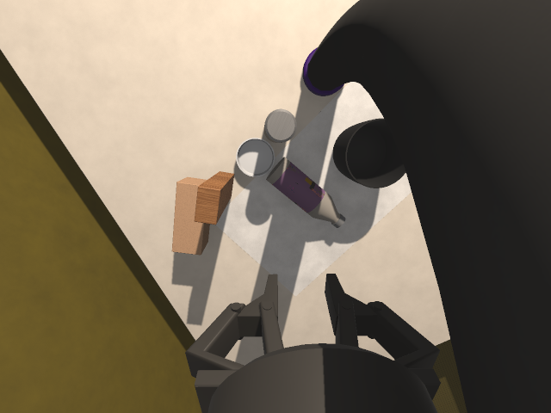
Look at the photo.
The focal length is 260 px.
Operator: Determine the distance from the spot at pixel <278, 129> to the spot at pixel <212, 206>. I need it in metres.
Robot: 0.165 m
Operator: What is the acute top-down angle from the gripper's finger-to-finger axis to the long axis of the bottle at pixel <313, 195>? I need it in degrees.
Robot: 40°
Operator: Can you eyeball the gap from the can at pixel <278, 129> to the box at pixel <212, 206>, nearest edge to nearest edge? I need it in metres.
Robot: 0.103 m
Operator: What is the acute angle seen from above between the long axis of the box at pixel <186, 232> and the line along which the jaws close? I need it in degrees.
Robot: 81°
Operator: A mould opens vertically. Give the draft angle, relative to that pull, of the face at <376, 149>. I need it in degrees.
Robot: 90°
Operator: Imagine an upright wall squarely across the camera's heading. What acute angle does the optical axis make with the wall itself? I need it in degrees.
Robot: 14°
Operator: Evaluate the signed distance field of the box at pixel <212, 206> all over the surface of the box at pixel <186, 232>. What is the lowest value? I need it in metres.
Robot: 0.008 m
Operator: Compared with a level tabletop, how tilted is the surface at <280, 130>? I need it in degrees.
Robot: 0°
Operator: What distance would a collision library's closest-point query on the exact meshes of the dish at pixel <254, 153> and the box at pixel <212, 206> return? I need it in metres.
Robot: 0.019 m
